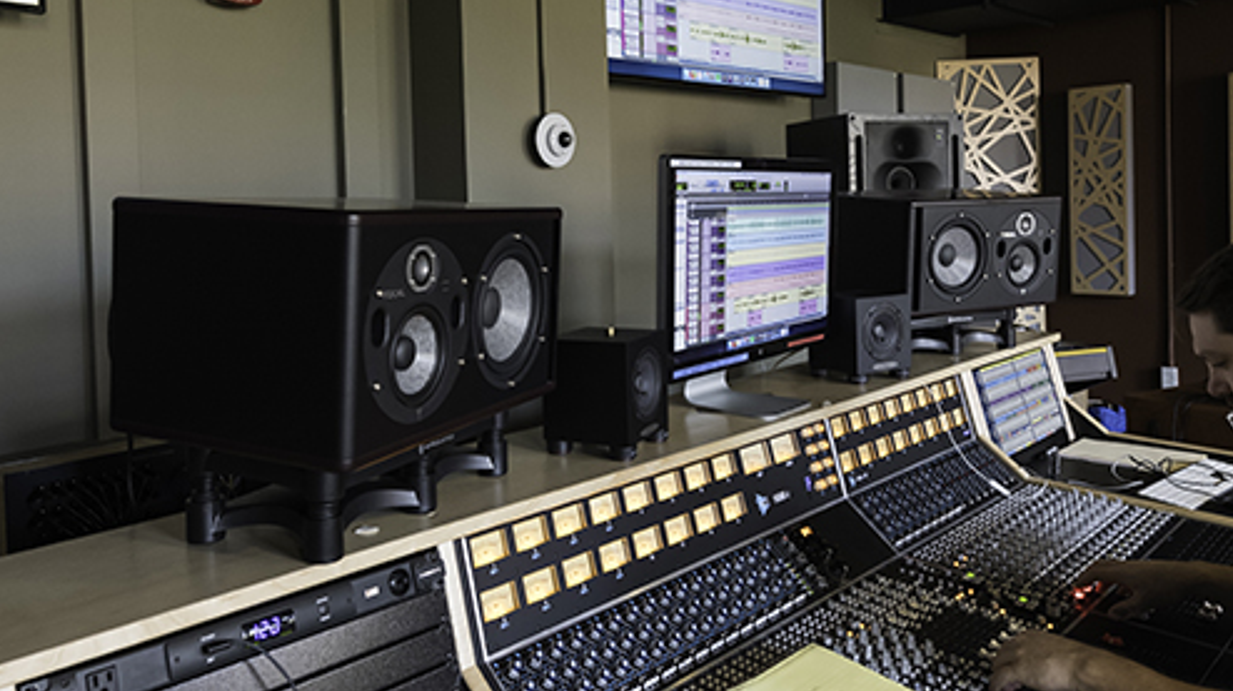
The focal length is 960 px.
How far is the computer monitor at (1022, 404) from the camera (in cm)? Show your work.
Endpoints: (1006, 353), (1037, 455)
Real size: about 26.3 cm
Apparent size = sqrt((1037 - 1006)^2 + (455 - 353)^2) = 107 px
Depth = focal length * real size / apparent size = 960 * 26.3 / 107 = 236.0 cm
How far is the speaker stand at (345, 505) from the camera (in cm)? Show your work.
Endpoints: (184, 509), (506, 468)
Real size: about 36.5 cm
Apparent size = sqrt((506 - 184)^2 + (509 - 468)^2) = 325 px
Depth = focal length * real size / apparent size = 960 * 36.5 / 325 = 107.8 cm
